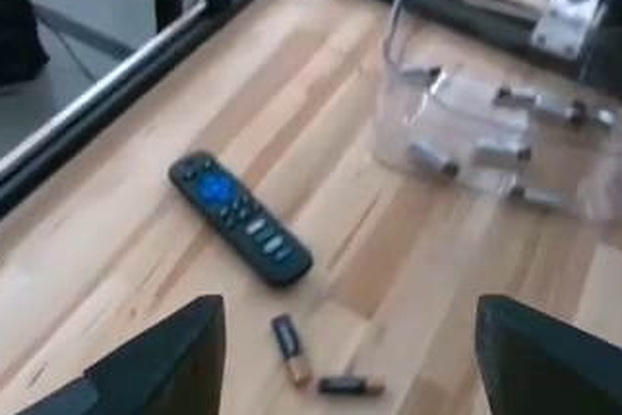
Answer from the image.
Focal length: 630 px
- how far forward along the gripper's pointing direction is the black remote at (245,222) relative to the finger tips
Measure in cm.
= 34.6
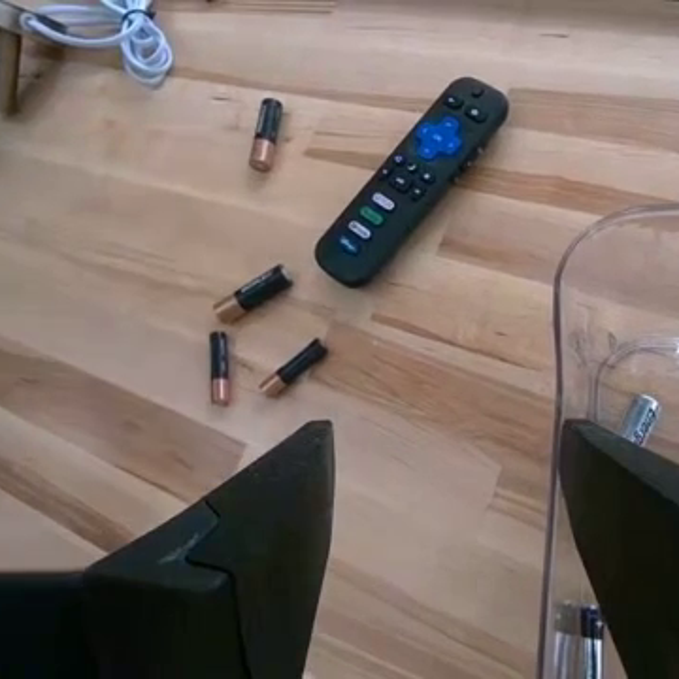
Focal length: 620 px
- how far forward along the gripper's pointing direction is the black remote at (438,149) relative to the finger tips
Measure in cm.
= 26.2
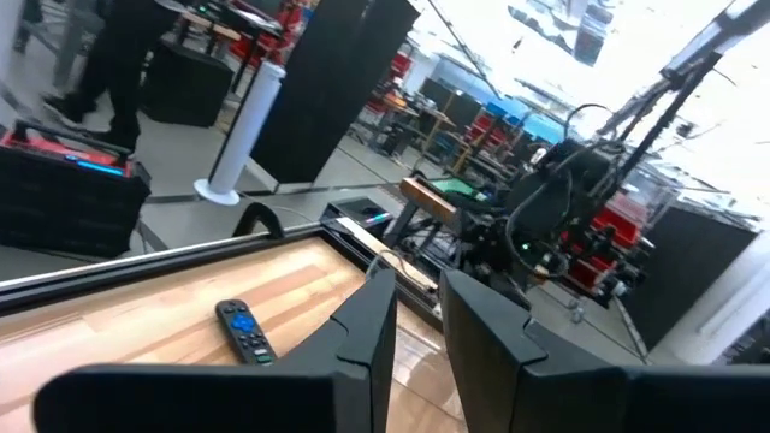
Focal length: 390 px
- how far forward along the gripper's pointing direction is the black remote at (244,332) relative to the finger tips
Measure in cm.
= 29.1
